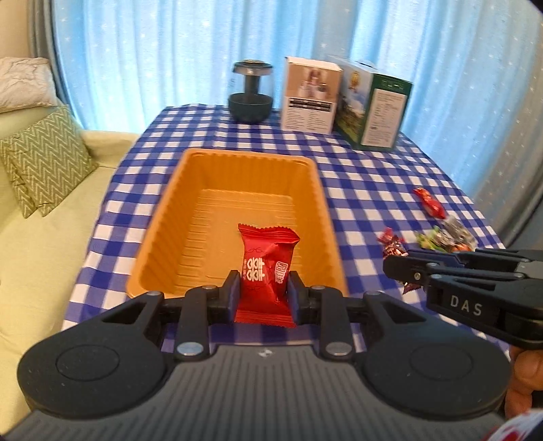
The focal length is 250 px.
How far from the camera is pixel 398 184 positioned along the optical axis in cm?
50.1

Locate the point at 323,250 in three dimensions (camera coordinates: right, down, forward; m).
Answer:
(0.067, 0.042, 0.285)

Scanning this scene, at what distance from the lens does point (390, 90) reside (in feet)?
1.595

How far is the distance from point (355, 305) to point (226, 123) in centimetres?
62.8

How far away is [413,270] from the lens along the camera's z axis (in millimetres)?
153

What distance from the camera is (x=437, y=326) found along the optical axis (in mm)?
60

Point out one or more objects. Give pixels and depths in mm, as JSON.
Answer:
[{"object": "orange tray", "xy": [163, 217], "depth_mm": 286}, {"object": "bright red snack packet", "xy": [266, 268], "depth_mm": 141}]

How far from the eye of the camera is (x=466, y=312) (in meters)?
0.088

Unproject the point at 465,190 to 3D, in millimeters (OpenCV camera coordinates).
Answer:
(1003, -120, 970)

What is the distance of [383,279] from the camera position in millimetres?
323

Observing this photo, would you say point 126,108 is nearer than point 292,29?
No

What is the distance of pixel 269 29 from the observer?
27.91 inches

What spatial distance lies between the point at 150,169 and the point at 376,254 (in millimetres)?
434

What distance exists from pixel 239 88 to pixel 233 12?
370mm

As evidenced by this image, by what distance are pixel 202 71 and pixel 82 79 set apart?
0.689 meters

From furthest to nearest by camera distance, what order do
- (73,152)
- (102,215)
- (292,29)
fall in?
1. (73,152)
2. (292,29)
3. (102,215)

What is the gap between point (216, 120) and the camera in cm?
65.6

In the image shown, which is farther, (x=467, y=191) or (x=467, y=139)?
(x=467, y=191)
